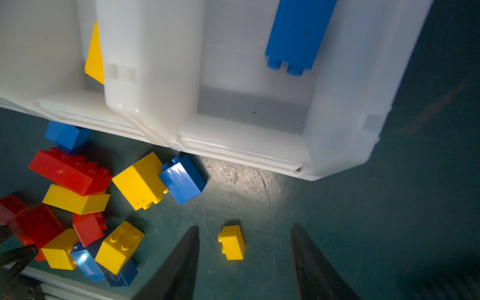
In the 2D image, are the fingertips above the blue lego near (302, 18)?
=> no
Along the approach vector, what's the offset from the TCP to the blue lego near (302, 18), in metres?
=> 0.059
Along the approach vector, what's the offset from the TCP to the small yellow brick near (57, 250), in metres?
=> 0.071
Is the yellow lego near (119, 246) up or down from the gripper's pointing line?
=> down
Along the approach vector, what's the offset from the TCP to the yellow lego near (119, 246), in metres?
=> 0.064
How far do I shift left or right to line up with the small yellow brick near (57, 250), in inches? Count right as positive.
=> -9.0
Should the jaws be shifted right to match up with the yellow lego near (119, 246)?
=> no
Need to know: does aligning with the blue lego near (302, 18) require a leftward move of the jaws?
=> no
